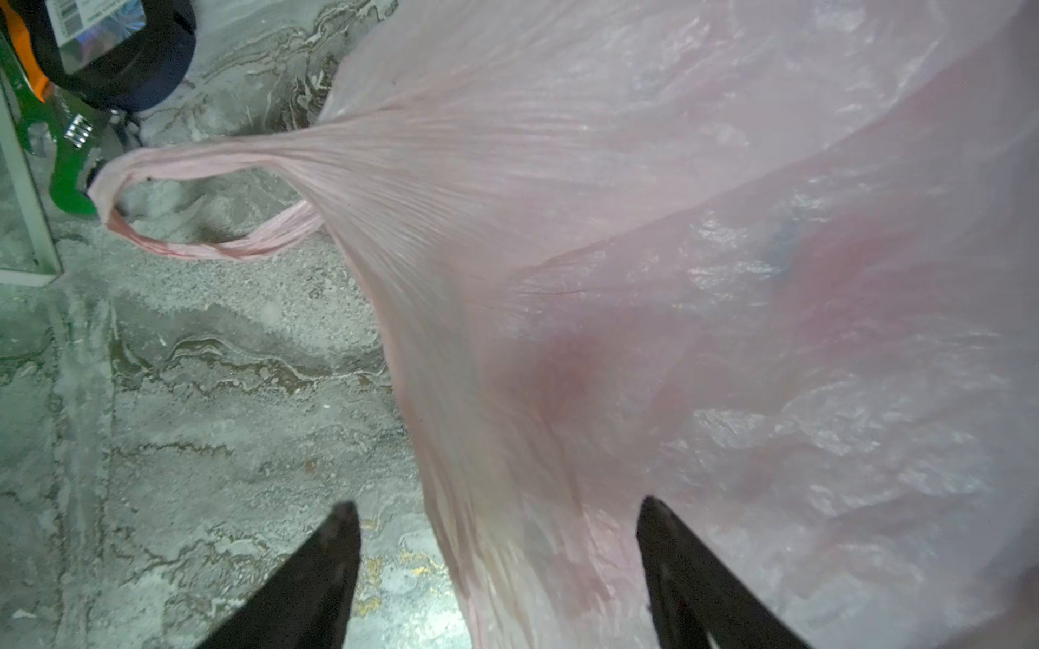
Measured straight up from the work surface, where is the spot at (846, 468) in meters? 0.030
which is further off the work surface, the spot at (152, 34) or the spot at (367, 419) spot at (152, 34)
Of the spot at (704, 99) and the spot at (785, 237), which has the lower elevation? spot at (785, 237)
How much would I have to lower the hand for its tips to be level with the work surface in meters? 0.070
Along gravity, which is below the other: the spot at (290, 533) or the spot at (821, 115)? spot at (290, 533)
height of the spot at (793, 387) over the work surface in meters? 0.027
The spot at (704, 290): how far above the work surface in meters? 0.020
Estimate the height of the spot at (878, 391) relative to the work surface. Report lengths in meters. 0.030
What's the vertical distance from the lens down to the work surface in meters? 0.166
